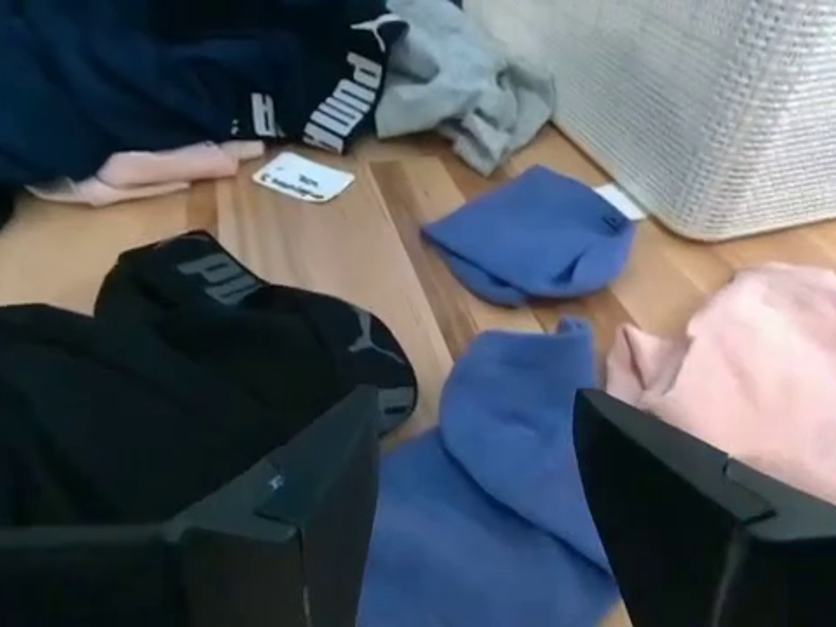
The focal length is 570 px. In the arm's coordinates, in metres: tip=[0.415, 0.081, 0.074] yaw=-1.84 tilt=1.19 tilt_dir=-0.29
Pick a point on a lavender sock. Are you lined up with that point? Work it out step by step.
Lavender sock: pixel (512, 434)
Where the gripper would land if lowered vertically: (462, 575)
Offset right in the image ~ 0.020 m
Offset up in the image ~ 0.048 m
Image right, in the arm's axes = (cos(yaw), sin(yaw)) = (cos(-1.84), sin(-1.84)) = (-0.266, -0.964)
Image up, in the arm's axes = (-sin(yaw), cos(yaw)) = (0.964, -0.266)
Move = offset right * image right + offset up * image up = 0.020 * (-0.266, -0.964) + 0.048 * (0.964, -0.266) = (0.041, -0.032) m
Target = tip + move = (0.415, 0.081) + (0.041, -0.032) = (0.456, 0.049) m
Length of the move = sqrt(0.041**2 + (-0.032)**2) = 0.052 m
Lined up (within 0.02 m)? 0.052 >= 0.02, so no
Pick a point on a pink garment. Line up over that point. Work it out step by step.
Pink garment: pixel (782, 377)
Where the gripper would land if lowered vertically: (462, 575)
Offset right in the image ~ 0.128 m
Offset up in the image ~ 0.077 m
Image right, in the arm's axes = (cos(yaw), sin(yaw)) = (cos(-1.84), sin(-1.84)) = (-0.266, -0.964)
Image up, in the arm's axes = (-sin(yaw), cos(yaw)) = (0.964, -0.266)
Move = offset right * image right + offset up * image up = 0.128 * (-0.266, -0.964) + 0.077 * (0.964, -0.266) = (0.040, -0.144) m
Target = tip + move = (0.415, 0.081) + (0.040, -0.144) = (0.455, -0.063) m
Length of the move = sqrt(0.040**2 + (-0.144)**2) = 0.149 m
Already lined up (within 0.02 m)? 0.149 >= 0.02, so no
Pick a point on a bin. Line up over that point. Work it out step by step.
Bin: pixel (774, 105)
Where the gripper would land if lowered vertically: (462, 575)
Offset right in the image ~ 0.136 m
Offset up in the image ~ 0.171 m
Image right, in the arm's axes = (cos(yaw), sin(yaw)) = (cos(-1.84), sin(-1.84)) = (-0.266, -0.964)
Image up, in the arm's axes = (-sin(yaw), cos(yaw)) = (0.964, -0.266)
Move = offset right * image right + offset up * image up = 0.136 * (-0.266, -0.964) + 0.171 * (0.964, -0.266) = (0.129, -0.177) m
Target = tip + move = (0.415, 0.081) + (0.129, -0.177) = (0.544, -0.096) m
Length of the move = sqrt(0.129**2 + (-0.177)**2) = 0.219 m
Already lined up (within 0.02 m)? 0.219 >= 0.02, so no
